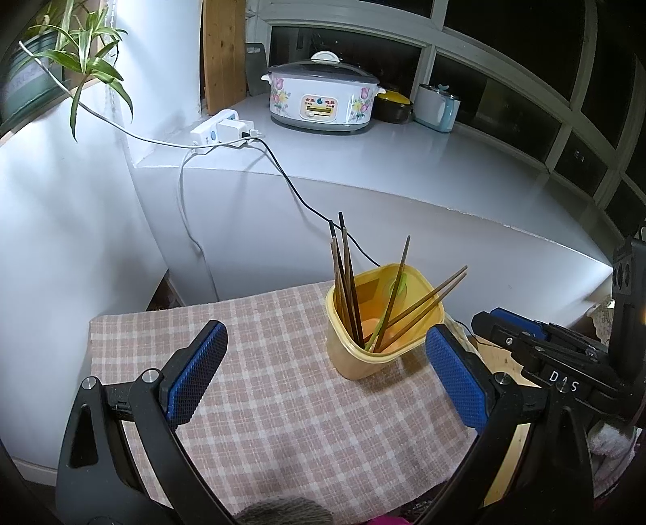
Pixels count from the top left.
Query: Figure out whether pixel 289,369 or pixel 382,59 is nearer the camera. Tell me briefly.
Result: Pixel 289,369, it seems.
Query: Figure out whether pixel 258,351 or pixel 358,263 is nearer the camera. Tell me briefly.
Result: Pixel 258,351, it seems.
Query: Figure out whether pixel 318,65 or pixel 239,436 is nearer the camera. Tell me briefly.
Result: Pixel 239,436, it seems.
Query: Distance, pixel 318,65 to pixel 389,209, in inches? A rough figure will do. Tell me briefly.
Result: Just about 14 in.
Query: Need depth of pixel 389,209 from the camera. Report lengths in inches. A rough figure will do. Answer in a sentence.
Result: I'd say 15 in.
